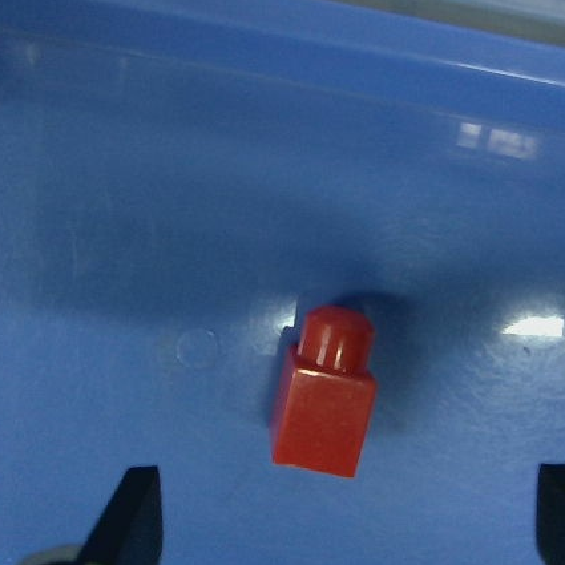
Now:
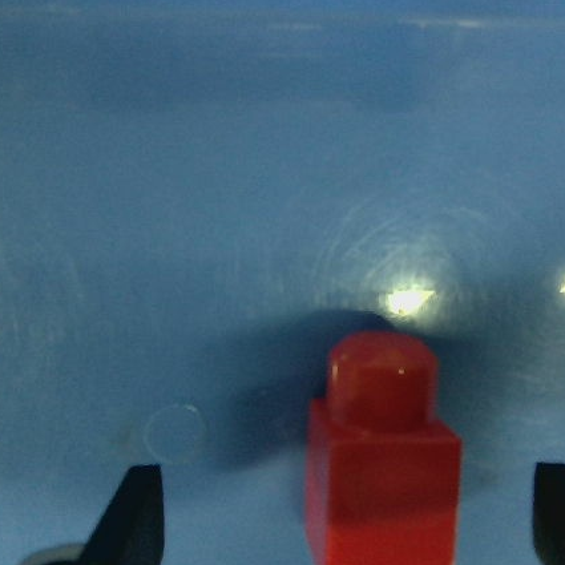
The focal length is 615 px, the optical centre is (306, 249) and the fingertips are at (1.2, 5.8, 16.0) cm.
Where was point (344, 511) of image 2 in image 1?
[293, 420]
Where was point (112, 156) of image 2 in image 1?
[194, 159]
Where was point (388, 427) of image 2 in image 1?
[333, 369]
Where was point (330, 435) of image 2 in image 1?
[295, 367]
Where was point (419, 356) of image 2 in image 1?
[362, 327]
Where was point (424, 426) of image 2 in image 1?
[357, 373]
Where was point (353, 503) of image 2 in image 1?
[300, 415]
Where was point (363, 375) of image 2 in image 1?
[324, 331]
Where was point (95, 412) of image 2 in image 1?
[148, 322]
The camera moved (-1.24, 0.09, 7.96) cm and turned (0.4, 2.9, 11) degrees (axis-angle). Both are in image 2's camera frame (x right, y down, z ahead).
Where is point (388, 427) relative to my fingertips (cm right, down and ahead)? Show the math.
Match in image 1: (333, 369)
Lens distortion: small
Corrected for the turn = (333, 369) rotated by (-0.4, -2.9, -11) degrees = (325, 369)
Shift in x = 325 - 388 = -63 px
Pixels from centre = 325 - 306 = 19 px
Depth = (focal length · move right - pixels from centre · move ahead) / shift = (615 · (-1.24) - 19 · 7.96) / (-63) = (-762.6 - 151.24) / (-63) = -913.84 / (-63) = 14.5 cm
Right of the camera = (x - centre x) · depth / focal length = (388 - 306) · 14.5 / 615 = 1.9 cm
Down from the camera = (y - centre y) · depth / focal length = (427 - 249) · 14.5 / 615 = 4.2 cm
From the fingertips = (right, down, depth) - fingertips = (1.9, 4.2, 14.5) - (1.2, 5.8, 16.0) = (0.7, -1.6, -1.5) cm
Between the fingers? maybe
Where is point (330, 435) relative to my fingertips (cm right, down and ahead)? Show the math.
Match in image 1: (295, 367)
Lens distortion: small
Corrected for the turn = (295, 367) rotated by (-0.4, -2.9, -11) degrees = (287, 374)
Shift in y = 374 - 435 = -61 px
Pixels from centre = 374 - 249 = 125 px
Depth = (focal length · move down - pixels from centre · move ahead) / shift = (615 · 0.09 - 125 · 7.96) / (-61) = (55.35 - 995) / (-61) = -939.65 / (-61) = 15.4 cm
Right of the camera = (x - centre x) · depth / focal length = (330 - 306) · 15.4 / 615 = 0.6 cm
Down from the camera = (y - centre y) · depth / focal length = (435 - 249) · 15.4 / 615 = 4.7 cm
From the fingertips = (right, down, depth) - fingertips = (0.6, 4.7, 15.4) - (1.2, 5.8, 16.0) = (-0.6, -1.1, -0.6) cm
Between the fingers? maybe
